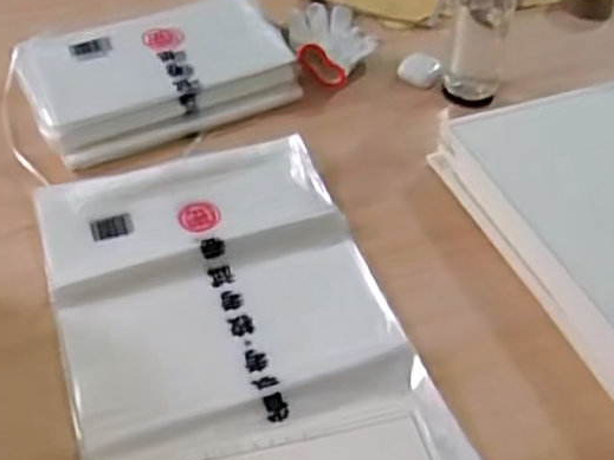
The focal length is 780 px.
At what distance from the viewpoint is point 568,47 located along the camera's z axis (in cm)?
107.3

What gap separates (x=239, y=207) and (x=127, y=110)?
0.182 metres

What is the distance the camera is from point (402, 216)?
2.568 feet

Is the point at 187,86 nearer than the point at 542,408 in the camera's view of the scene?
No

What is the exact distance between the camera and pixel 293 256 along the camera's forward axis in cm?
74.2

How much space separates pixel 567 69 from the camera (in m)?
1.084

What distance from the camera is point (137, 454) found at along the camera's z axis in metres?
0.601

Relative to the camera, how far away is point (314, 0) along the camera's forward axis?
1.066 metres

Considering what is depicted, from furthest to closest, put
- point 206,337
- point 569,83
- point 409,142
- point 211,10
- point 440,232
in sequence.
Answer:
point 569,83 → point 211,10 → point 409,142 → point 440,232 → point 206,337

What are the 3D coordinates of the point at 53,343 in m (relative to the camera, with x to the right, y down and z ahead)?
(-0.226, 0.100, 0.688)

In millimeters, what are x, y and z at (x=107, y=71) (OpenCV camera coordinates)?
(-231, -184, 879)

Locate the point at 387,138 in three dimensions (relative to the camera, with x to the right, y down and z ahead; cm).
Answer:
(8.8, -10.2, 86.0)

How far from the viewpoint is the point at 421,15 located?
103.6 cm

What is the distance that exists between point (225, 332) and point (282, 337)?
5.1 cm

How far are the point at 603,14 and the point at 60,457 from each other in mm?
865

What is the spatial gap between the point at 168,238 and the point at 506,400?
13.58 inches

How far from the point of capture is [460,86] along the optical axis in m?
0.916

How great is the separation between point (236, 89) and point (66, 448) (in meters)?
0.439

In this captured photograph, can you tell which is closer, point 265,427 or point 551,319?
point 265,427

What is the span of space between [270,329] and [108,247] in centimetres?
18.6

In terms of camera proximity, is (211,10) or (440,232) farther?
(211,10)

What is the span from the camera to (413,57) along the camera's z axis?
3.141 ft

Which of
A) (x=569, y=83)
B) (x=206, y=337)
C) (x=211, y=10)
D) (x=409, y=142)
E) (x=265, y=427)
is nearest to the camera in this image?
(x=265, y=427)
